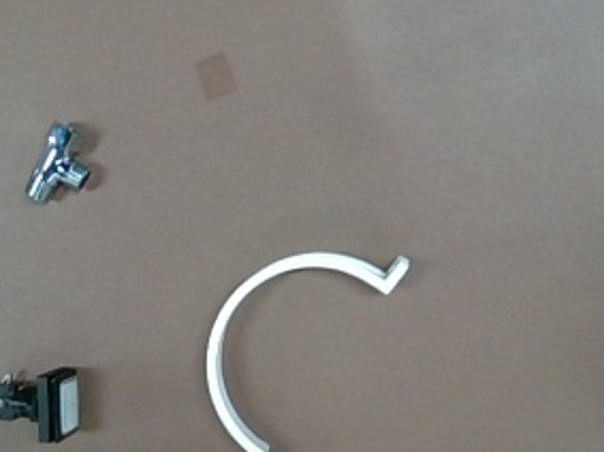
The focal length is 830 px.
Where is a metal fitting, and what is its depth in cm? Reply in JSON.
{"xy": [56, 167], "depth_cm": 59.8}
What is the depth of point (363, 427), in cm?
61.9
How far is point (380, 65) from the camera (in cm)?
59.3
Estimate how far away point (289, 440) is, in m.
0.624
